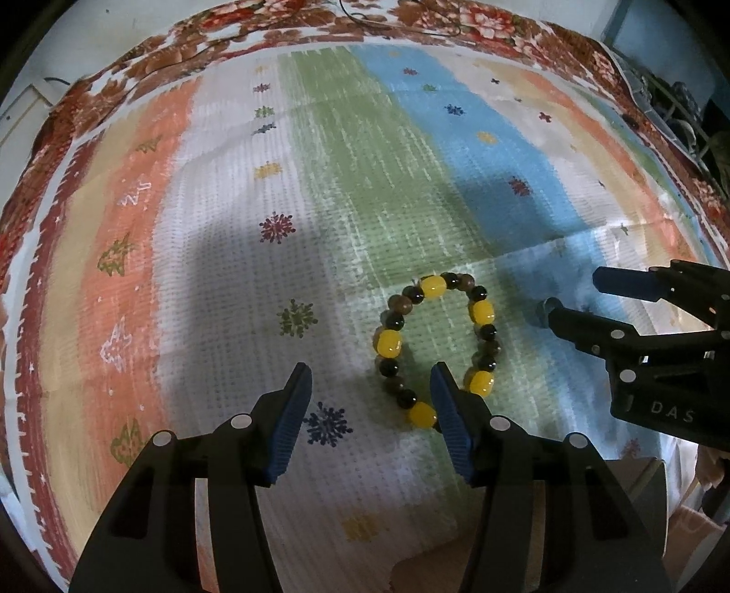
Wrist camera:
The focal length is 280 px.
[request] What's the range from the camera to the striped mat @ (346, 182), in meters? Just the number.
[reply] 0.183
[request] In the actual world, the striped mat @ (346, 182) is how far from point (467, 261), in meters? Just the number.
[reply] 0.098
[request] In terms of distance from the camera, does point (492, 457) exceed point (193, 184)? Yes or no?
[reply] No
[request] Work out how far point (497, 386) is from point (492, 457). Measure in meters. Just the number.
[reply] 0.089
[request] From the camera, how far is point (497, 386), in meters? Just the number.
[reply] 0.141
